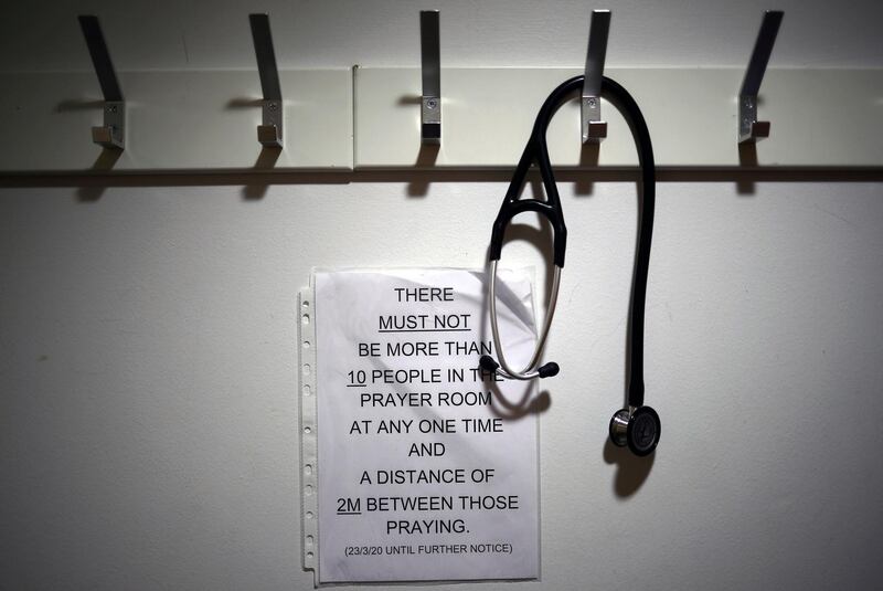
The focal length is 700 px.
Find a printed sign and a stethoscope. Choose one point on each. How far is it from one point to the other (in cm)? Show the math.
Printed sign: at (423, 429), depth ≈ 68.6 cm
Stethoscope: at (536, 149), depth ≈ 65.1 cm
Difference in the image plane ≈ 28.5 cm
Depth difference = 68.6 - 65.1 = 3.5 cm
Distance = √(difference in the image plane² + depth difference²) = √(28.5² + 3.5²) = 28.7 cm
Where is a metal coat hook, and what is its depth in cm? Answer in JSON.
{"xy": [108, 87], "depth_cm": 66.7}
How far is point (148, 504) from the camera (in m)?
0.69
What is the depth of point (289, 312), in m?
0.69
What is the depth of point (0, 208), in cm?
69.2
